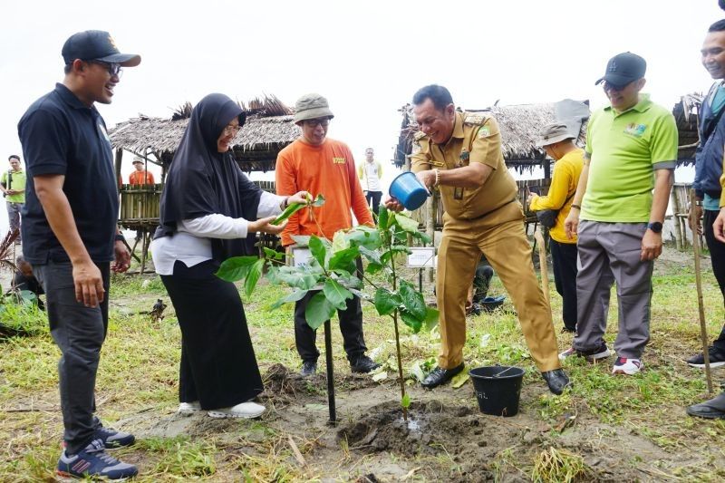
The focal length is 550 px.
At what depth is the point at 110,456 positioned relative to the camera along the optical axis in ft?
8.56

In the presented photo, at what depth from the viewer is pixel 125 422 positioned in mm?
3350

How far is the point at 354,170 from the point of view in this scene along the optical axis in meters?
4.47

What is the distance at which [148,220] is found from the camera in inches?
455

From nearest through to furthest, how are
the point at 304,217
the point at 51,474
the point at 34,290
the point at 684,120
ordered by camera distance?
the point at 51,474, the point at 304,217, the point at 34,290, the point at 684,120

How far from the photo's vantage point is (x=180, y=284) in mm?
3033

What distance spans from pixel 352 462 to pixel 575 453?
102 centimetres

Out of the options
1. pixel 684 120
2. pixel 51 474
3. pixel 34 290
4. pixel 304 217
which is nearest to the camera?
pixel 51 474

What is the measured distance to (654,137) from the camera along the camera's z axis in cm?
352

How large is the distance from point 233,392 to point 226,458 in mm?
501

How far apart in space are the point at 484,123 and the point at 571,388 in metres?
1.71

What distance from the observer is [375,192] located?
539 inches

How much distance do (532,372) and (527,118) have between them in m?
9.77

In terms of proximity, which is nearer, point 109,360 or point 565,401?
point 565,401

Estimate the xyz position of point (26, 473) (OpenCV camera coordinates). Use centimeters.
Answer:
(-157, 108, 256)

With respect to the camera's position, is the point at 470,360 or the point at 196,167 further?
the point at 470,360

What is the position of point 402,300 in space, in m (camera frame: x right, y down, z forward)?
(0.20, 0.30, 2.77)

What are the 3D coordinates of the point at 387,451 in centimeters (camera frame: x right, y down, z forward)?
(12, 104, 271)

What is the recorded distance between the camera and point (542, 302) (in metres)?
3.38

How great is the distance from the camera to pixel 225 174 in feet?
10.8

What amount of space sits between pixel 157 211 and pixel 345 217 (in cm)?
853

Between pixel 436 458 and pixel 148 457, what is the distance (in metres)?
1.45

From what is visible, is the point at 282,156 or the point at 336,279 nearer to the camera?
the point at 336,279
